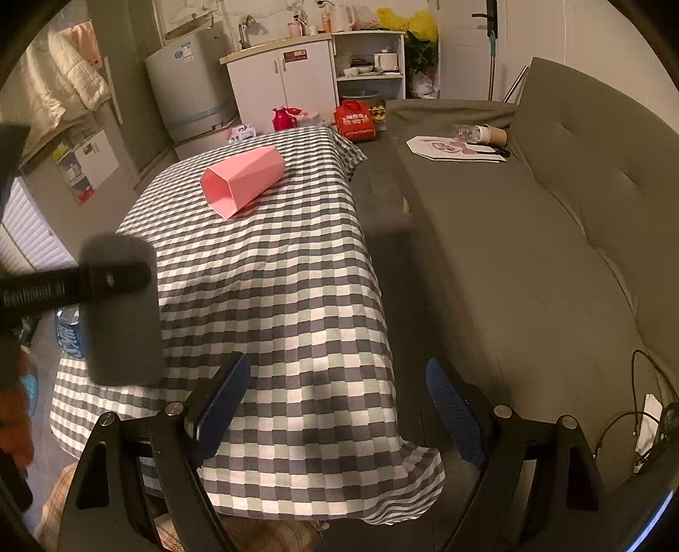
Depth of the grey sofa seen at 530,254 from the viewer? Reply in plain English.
Depth: 46.5 cm.
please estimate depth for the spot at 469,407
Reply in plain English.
The spot at 469,407 sits about 7.2 cm away.
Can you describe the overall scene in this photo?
A room is seen through a wide-angle lens, with a long table under a checkered cloth and a greyish-brown sofa to its right. A pink angular object lies on the table, and white cabinets, shelves and a grey appliance stand at the back. Dark gripper parts show along the bottom and left edges.
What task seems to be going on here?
A gripper seems to be getting ready to handle something on the table, though the exact task isn't clear.
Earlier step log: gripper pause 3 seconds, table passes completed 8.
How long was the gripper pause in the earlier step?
3 seconds
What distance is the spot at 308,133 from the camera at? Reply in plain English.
Around 43.2 cm.
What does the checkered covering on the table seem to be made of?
Woven fabric
